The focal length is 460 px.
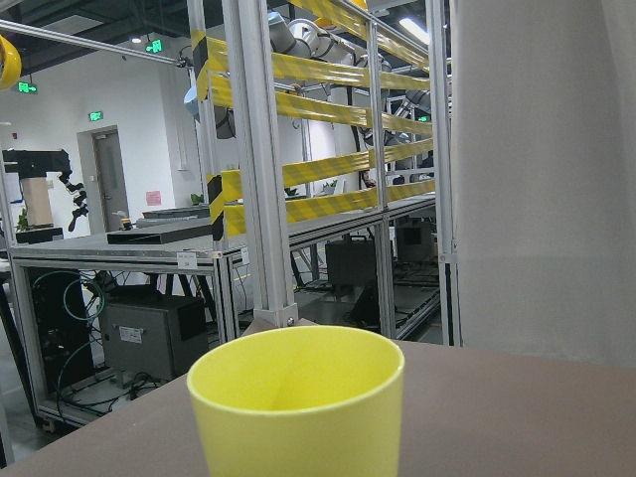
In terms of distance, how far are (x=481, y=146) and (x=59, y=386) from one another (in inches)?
81.10

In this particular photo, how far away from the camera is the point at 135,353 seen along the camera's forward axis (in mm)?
1979

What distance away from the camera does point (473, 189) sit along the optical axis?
905mm

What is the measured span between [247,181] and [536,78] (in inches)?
25.98

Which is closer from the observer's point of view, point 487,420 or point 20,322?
point 487,420

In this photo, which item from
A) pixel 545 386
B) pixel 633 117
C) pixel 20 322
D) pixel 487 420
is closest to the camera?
pixel 487 420

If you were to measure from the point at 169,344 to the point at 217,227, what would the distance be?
2.568ft

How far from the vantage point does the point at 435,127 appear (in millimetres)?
950

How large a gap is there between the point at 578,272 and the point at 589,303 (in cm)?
5.9

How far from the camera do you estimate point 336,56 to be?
211.6cm

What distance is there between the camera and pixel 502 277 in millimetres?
909

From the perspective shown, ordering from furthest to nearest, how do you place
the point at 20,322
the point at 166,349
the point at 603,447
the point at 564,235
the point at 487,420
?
the point at 20,322, the point at 166,349, the point at 564,235, the point at 487,420, the point at 603,447

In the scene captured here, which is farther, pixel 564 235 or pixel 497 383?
pixel 564 235

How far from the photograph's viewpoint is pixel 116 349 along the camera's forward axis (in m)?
2.047

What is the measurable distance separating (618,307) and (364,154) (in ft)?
4.900

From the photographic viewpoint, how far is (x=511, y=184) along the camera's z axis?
89.3 centimetres

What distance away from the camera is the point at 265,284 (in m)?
0.494

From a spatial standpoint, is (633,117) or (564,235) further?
(564,235)

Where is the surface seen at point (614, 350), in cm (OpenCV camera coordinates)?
(53.6, 19.9, 83.0)

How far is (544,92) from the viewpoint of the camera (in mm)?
858

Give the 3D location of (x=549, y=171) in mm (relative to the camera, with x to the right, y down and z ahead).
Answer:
(433, -130, 864)

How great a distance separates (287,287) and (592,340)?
25.91 inches

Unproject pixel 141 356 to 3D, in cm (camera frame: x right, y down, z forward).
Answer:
(-74.8, 49.1, 195.5)
